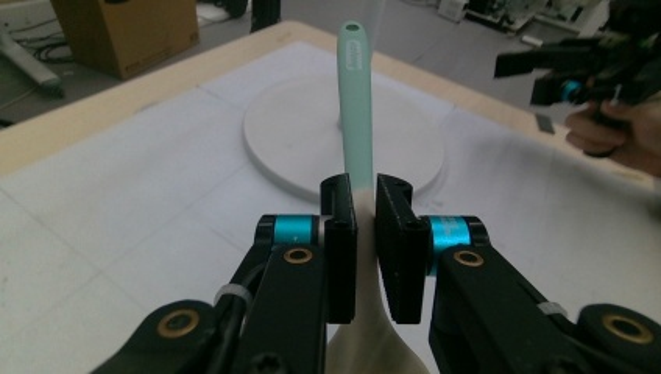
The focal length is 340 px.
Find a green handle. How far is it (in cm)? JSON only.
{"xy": [354, 55], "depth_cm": 13.4}
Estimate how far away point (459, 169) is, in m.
0.349
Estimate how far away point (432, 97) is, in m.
0.446
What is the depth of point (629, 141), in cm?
32.6
